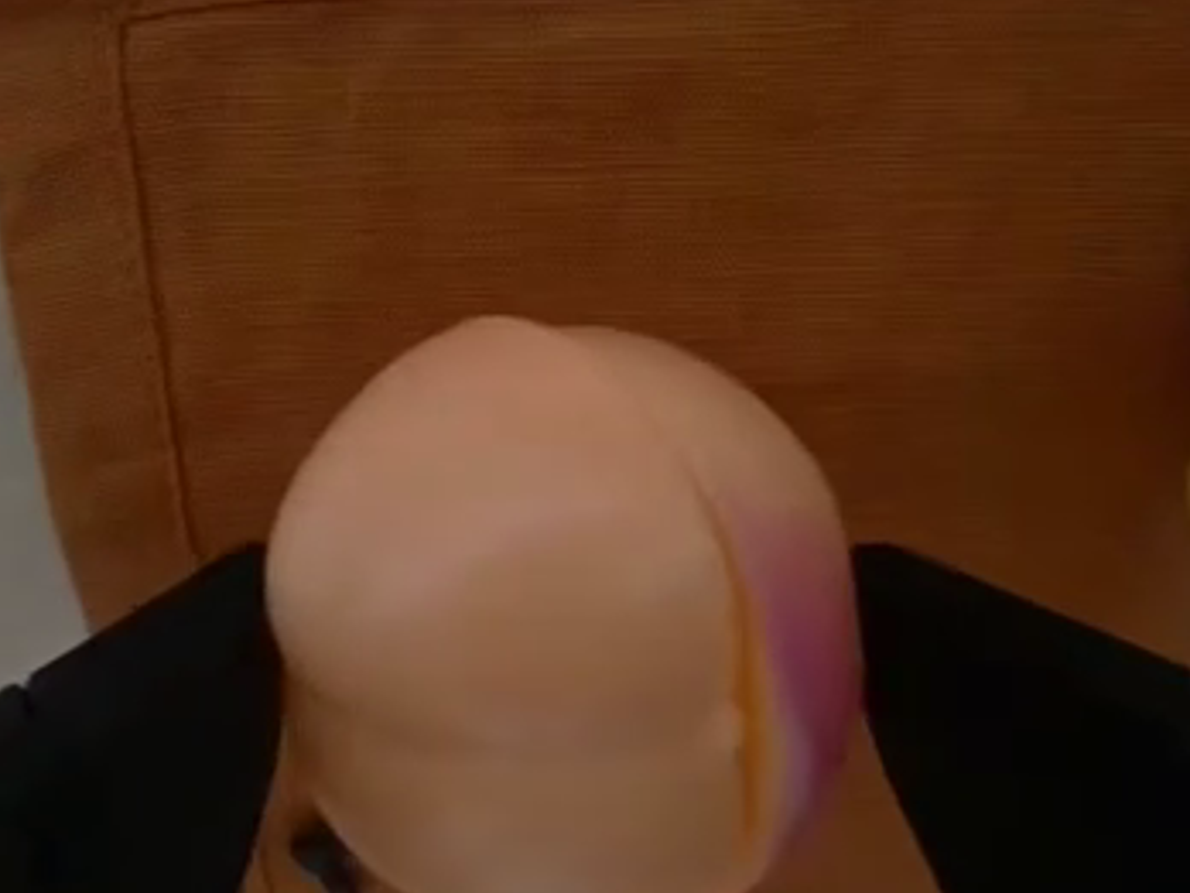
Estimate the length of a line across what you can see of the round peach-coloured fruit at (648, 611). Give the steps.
Real span ≈ 4.7 cm
Opposite edges: (290, 666), (851, 580)
Span in pixels = √((851 - 290)² + (666 - 580)²) = 568 px
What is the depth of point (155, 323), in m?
0.111
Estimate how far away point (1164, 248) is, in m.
0.107
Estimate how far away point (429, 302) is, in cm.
10.9
